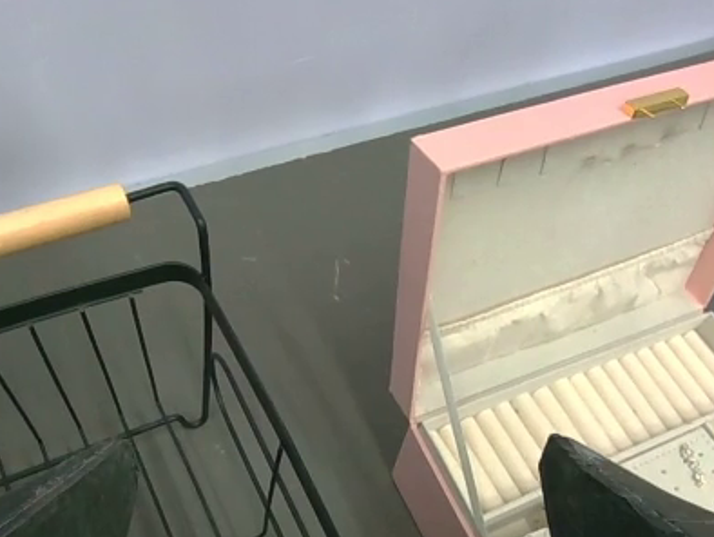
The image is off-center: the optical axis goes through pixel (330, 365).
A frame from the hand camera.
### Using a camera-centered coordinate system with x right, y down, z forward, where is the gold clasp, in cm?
(15.6, -12.0, 31.8)

